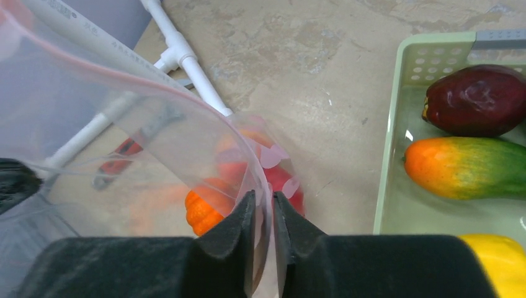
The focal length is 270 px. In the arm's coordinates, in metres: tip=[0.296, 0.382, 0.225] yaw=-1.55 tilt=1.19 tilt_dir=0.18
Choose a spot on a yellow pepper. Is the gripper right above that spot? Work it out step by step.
Yellow pepper: at (496, 254)
Going straight down, the gripper lands at: (325, 227)
Gap right in the image ≈ 0.143 m
Gap up in the image ≈ -0.030 m
Image right, in the arm's axes = (cos(yaw), sin(yaw)) = (cos(-1.55), sin(-1.55)) = (0.021, -1.000)
Image up, in the arm's axes = (-sin(yaw), cos(yaw)) = (1.000, 0.021)
Move = gap right × image right + gap up × image up = 0.143 × (0.021, -1.000) + (-0.030) × (1.000, 0.021) = (-0.027, -0.144) m
Goal = tip + move = (0.296, 0.382) + (-0.027, -0.144) = (0.269, 0.238) m
Distance to move = √((-0.027)² + (-0.144)²) = 0.147 m
Lined up (within 0.02 m)? 0.147 ≥ 0.02, so no
